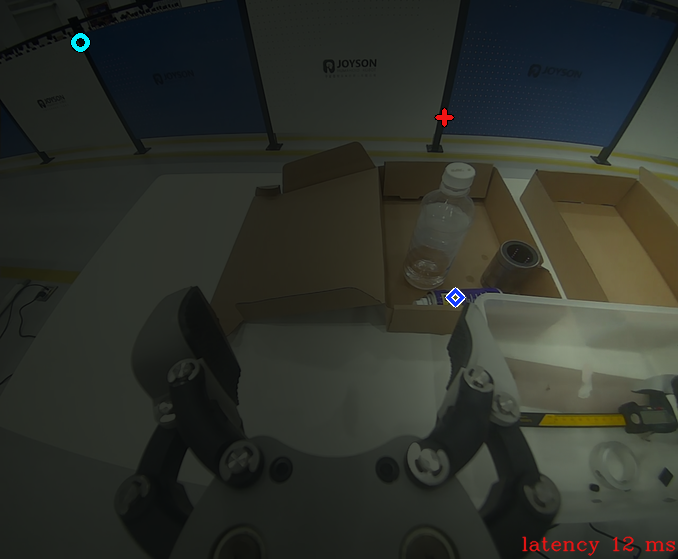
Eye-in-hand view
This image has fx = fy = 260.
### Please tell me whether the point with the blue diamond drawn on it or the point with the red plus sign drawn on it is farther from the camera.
The point with the red plus sign drawn on it sits farther back.

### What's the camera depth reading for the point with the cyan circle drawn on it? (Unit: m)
It's about 1.78 metres away.

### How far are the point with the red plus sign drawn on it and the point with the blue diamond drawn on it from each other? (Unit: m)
It comes to 2.31 metres.

